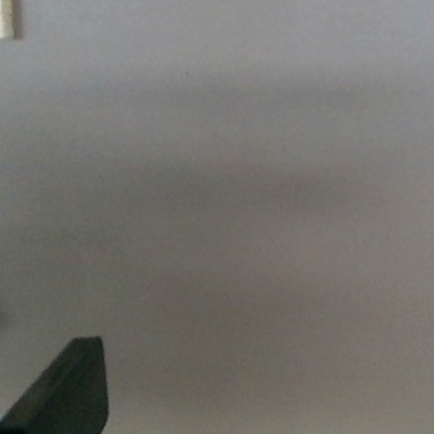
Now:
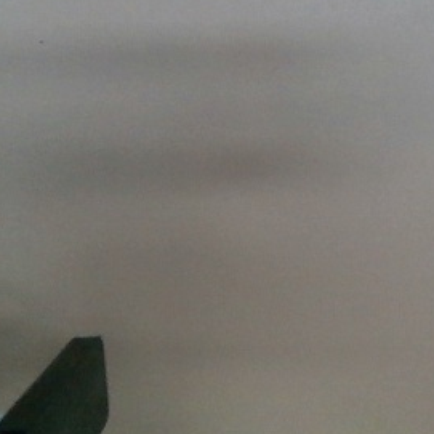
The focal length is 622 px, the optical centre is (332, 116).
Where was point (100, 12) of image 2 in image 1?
[241, 47]
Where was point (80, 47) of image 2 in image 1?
[222, 79]
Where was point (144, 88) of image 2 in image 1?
[277, 119]
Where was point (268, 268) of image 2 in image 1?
[385, 295]
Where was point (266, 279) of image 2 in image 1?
[382, 306]
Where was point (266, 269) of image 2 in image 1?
[383, 297]
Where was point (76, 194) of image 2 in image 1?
[209, 215]
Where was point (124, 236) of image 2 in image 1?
[250, 256]
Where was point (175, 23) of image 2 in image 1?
[309, 59]
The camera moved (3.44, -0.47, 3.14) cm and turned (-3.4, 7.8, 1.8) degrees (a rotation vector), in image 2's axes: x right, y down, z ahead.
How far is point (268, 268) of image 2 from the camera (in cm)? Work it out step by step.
In image 1: (385, 295)
Lens distortion: small
Without the rotation = (385, 295) rotated by (3.4, -7.8, -1.8) degrees = (305, 255)
Parallax in x = 305 - 268 = 37 px
Pixels from centre = 305 - 332 = -27 px
Depth = (focal length * move right - pixels from centre * move ahead) / parallax = (622 * 3.44 - (-27) * 3.14) / 37 = (2139.68 - (-84.78)) / 37 = 2224.46 / 37 = 60.1 cm
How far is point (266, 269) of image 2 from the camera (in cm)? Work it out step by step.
In image 1: (383, 297)
Lens distortion: small
Without the rotation = (383, 297) rotated by (3.4, -7.8, -1.8) degrees = (303, 257)
Parallax in x = 303 - 266 = 37 px
Pixels from centre = 303 - 332 = -29 px
Depth = (focal length * move right - pixels from centre * move ahead) / parallax = (622 * 3.44 - (-29) * 3.14) / 37 = (2139.68 - (-91.06)) / 37 = 2230.74 / 37 = 60.3 cm
